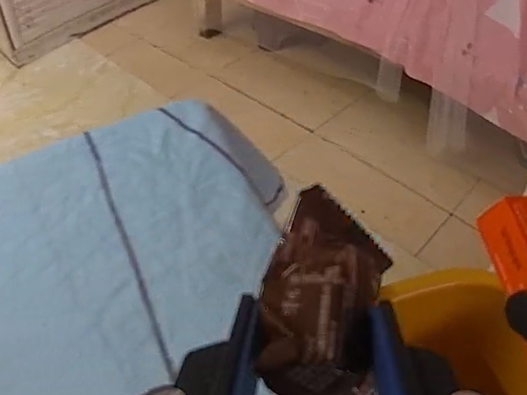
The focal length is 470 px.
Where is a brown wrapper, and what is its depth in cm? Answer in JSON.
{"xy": [320, 301], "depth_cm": 11.3}
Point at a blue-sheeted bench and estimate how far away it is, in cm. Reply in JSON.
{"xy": [0, 272], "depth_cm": 22.1}
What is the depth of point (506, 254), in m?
0.203
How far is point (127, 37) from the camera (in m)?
1.902
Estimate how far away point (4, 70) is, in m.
1.771
